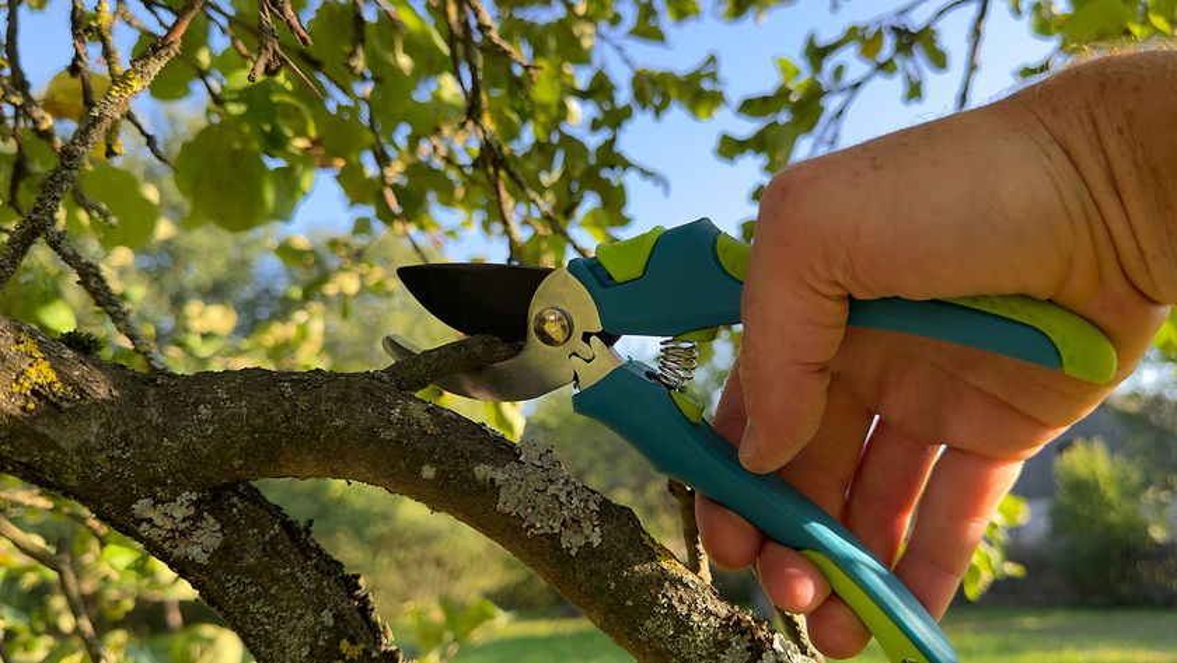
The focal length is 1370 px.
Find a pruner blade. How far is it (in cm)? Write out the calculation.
Position in the image: (535, 346)
Opposite edges: (409, 290), (592, 349)
Apparent size = √((592 − 409)² + (349 − 290)²) = 192 px
Physical size ≈ 4.8 cm
Depth = focal length × physical size ÷ apparent size = 1370 × 4.8 ÷ 192 = 34.2 cm
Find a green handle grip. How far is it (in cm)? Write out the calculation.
Position in the image: (719, 269)
Opposite edges: (572, 265), (1114, 349)
Apparent size = √((1114 − 572)² + (349 − 265)²) = 548 px
Physical size ≈ 13.3 cm
Depth = focal length × physical size ÷ apparent size = 1370 × 13.3 ÷ 548 = 33.2 cm
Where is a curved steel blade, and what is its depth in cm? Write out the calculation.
Position in the image: (533, 353)
Opposite edges: (443, 387), (597, 314)
Apparent size = √((597 − 443)² + (387 − 314)²) = 170 px
Physical size ≈ 4.3 cm
Depth = focal length × physical size ÷ apparent size = 1370 × 4.3 ÷ 170 = 34.7 cm
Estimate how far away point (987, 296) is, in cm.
31.2
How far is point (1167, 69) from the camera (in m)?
0.32
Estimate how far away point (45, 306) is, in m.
0.41
